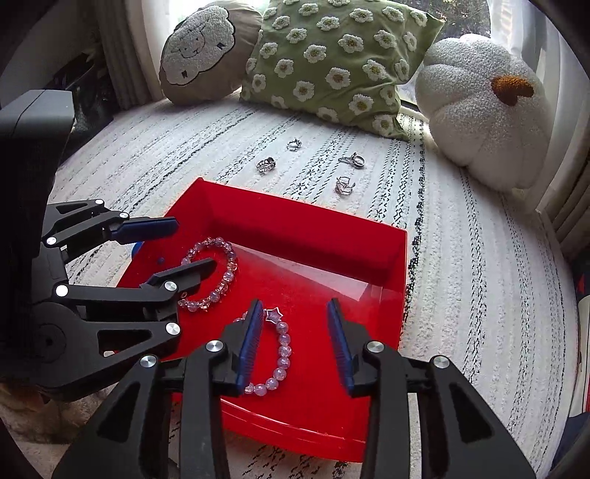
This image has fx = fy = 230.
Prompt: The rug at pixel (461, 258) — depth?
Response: 8.7 in

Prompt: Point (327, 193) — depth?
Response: 10.9 in

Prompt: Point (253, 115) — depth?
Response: 16.7 in

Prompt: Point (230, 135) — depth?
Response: 14.6 in

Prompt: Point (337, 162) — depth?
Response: 12.6 in

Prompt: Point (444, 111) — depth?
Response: 11.4 in

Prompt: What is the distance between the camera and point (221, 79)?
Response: 17.3 in

